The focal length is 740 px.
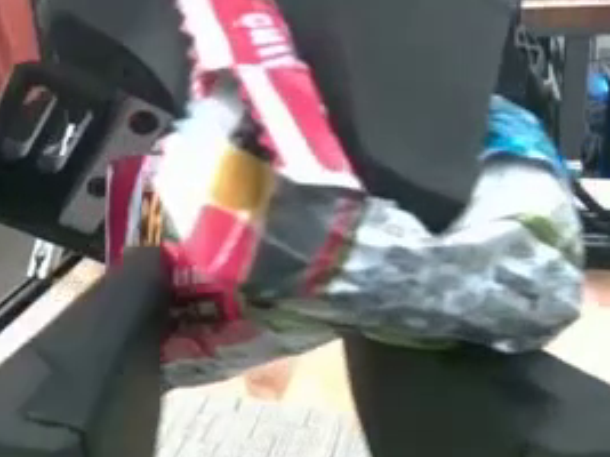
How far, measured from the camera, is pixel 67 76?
0.504 feet

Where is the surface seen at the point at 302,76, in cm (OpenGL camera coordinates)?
(0.0, 1.5, -7.1)

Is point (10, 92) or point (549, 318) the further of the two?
point (10, 92)

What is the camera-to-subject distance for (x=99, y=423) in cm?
6.1

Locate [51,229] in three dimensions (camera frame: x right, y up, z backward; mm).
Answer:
(-58, 0, -163)

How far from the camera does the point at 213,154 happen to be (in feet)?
0.22

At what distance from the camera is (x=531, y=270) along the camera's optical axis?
0.220 feet

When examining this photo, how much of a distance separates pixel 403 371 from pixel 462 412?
1.4 centimetres

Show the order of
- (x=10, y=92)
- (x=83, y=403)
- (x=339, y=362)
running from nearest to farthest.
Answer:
(x=83, y=403) → (x=10, y=92) → (x=339, y=362)

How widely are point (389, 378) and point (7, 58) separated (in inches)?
128.83

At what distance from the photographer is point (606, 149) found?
2.68 meters

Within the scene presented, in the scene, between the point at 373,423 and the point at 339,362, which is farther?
the point at 339,362

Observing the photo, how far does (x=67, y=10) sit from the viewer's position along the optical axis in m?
0.12

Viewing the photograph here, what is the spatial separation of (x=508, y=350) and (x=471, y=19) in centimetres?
3.3

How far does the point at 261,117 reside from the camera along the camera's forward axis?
6.5cm

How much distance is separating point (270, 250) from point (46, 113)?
0.358 ft

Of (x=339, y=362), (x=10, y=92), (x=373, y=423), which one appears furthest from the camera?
(x=339, y=362)

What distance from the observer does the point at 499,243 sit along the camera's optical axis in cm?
6.7

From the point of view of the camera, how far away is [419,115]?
0.231 ft

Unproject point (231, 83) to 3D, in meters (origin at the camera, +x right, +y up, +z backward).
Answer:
(-0.007, 0.013, -0.066)

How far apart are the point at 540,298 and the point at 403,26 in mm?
29

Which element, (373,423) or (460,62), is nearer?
(460,62)

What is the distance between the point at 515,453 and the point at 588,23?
1.86 m
